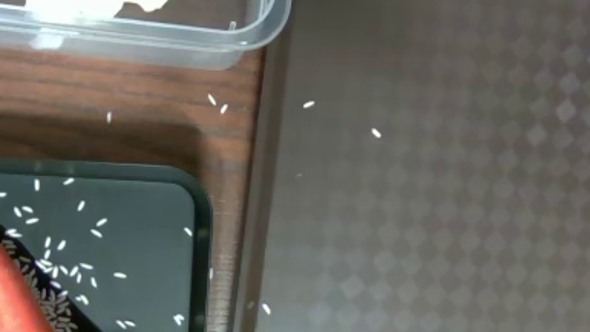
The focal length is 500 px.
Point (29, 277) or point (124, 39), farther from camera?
Point (29, 277)

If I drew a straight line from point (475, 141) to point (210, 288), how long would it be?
7.3 inches

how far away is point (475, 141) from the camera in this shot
12.4 inches

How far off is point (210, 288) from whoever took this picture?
11.4 inches

